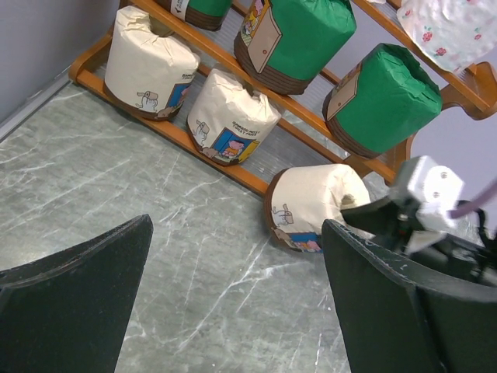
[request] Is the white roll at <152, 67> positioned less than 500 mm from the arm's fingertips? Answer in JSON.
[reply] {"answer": true}
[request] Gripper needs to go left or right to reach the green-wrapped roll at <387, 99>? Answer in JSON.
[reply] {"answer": "right"}
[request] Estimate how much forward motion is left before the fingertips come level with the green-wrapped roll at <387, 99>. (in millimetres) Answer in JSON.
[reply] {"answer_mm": 228}
